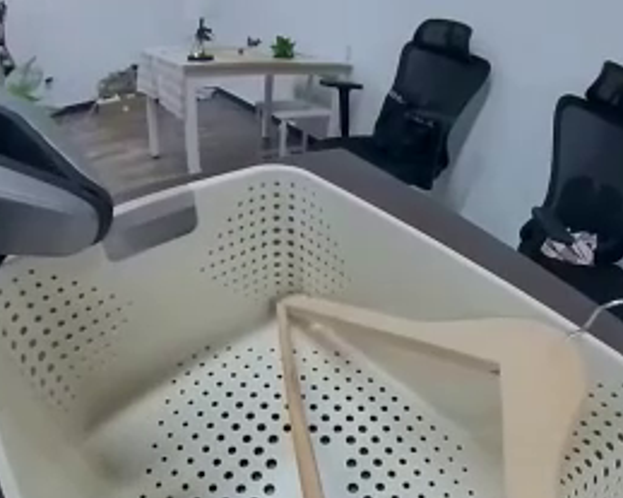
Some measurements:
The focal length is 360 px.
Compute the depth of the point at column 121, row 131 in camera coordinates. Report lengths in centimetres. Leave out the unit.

344.0

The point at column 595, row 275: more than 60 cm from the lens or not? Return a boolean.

True

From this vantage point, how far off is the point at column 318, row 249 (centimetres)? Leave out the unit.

32.7

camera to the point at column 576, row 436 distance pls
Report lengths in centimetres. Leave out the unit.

17.7

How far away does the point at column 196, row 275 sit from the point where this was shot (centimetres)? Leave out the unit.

31.0

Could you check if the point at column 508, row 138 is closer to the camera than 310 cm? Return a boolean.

True

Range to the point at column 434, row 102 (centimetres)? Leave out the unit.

177.2

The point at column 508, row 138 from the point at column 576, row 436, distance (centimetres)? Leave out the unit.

179.7

